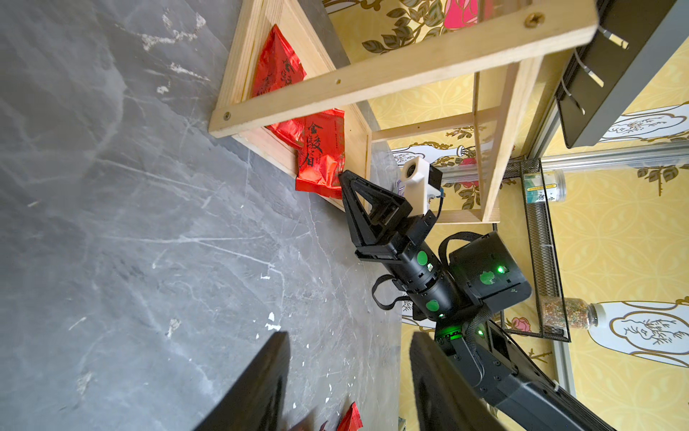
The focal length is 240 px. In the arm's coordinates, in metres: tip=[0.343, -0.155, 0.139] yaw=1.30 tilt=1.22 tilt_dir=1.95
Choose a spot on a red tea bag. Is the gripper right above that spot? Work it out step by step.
Red tea bag: at (321, 154)
Spot straight below the gripper: (150, 308)
Gap right in the image ~ 0.123 m
Gap up in the image ~ 0.128 m
Image right, in the arm's axes = (cos(yaw), sin(yaw)) = (cos(1.30), sin(1.30)) = (0.267, 0.964)
Image up, in the arm's axes = (-sin(yaw), cos(yaw)) = (-0.964, 0.267)
Move = gap right * image right + gap up * image up = 0.123 * (0.267, 0.964) + 0.128 * (-0.964, 0.267) = (-0.091, 0.153) m
New position = tip + move = (0.343, -0.155) + (-0.091, 0.153) = (0.252, -0.002) m
Distance to move = sqrt((-0.091)**2 + 0.153**2) = 0.178 m
Lined up (within 0.02 m)? 0.178 >= 0.02, so no
